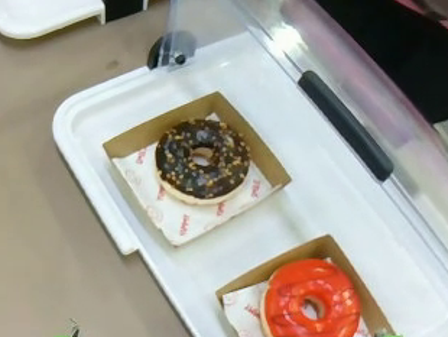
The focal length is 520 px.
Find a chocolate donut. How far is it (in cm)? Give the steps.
Position in the image: (201, 155)
Endpoints: (156, 161), (249, 161)
Span in the image = 249 - 156 = 93 px
Real span: about 9.0 cm
Distance from the camera = focal length * real span / span in the image = 520 * 9.0 / 93 = 50.3 cm
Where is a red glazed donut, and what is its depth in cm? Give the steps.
Position in the image: (312, 281)
Endpoints: (260, 309), (360, 309)
Span in the image = 360 - 260 = 100 px
Real span: about 9.1 cm
Distance from the camera = focal length * real span / span in the image = 520 * 9.1 / 100 = 47.3 cm
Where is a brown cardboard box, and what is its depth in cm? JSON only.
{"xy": [322, 248], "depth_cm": 48.7}
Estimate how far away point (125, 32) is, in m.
0.611
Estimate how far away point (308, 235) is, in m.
0.520
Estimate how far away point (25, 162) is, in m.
0.509
